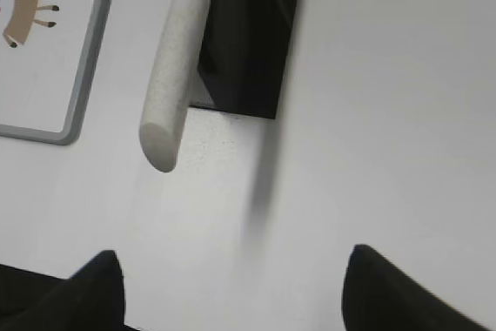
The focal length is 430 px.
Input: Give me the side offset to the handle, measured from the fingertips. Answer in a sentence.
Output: I need to move sideways to line up with the handle, and the move is 3.1 centimeters to the left.
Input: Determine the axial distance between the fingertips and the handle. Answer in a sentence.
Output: Along the tool axis, the handle sits beyond the tool tip by 10.5 centimeters.
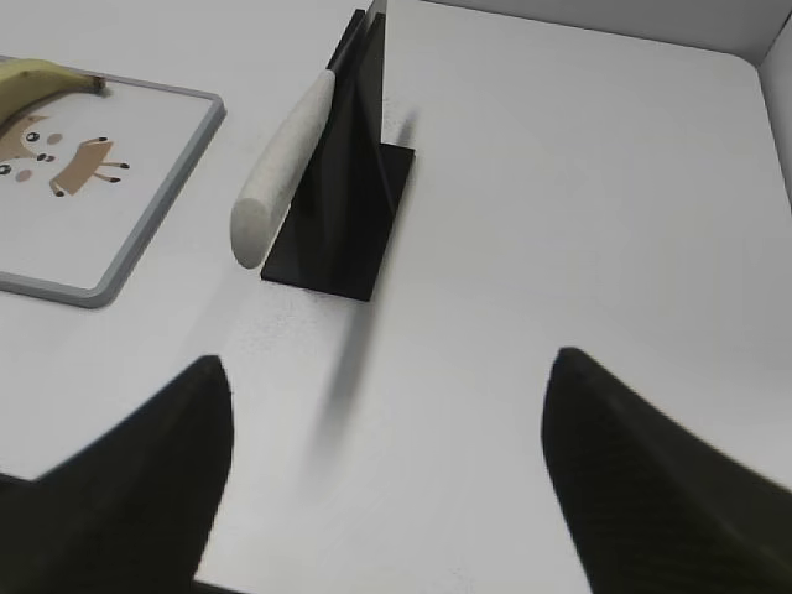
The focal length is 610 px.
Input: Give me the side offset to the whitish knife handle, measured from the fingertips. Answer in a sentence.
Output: I need to move sideways to line up with the whitish knife handle, and the move is 5.5 centimeters to the left.
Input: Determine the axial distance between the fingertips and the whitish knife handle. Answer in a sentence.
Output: Along the tool axis, the whitish knife handle sits beyond the tool tip by 15.6 centimeters.
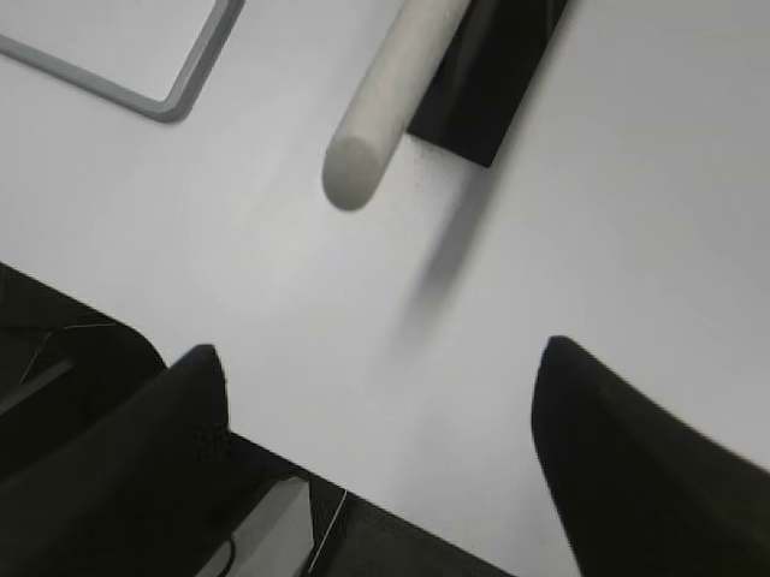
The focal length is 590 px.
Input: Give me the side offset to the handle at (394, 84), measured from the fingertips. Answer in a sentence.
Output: I need to move sideways to line up with the handle at (394, 84), and the move is 0.5 centimeters to the right.
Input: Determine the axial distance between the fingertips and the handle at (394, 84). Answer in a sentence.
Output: Along the tool axis, the handle at (394, 84) sits beyond the tool tip by 8.1 centimeters.
